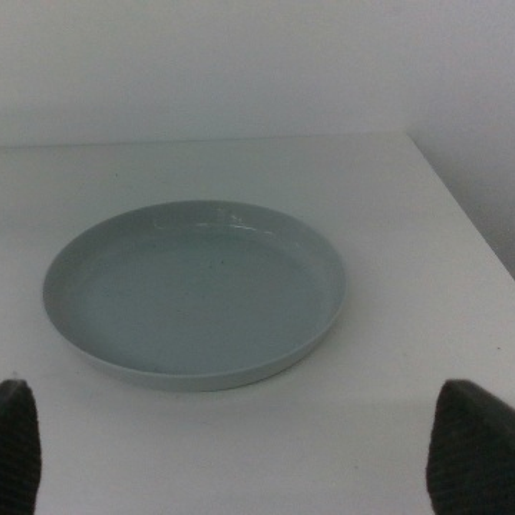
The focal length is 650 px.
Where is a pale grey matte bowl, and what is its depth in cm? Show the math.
Position in the image: (195, 288)
Endpoints: (43, 295), (344, 295)
Size in pixels = 344 − 43 = 301 px
Real size ≈ 17.9 cm
Depth = focal length × real size ÷ size in pixels = 650 × 17.9 ÷ 301 = 38.7 cm
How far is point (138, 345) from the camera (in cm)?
36.6
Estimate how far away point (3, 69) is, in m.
0.586
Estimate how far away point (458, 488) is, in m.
0.107
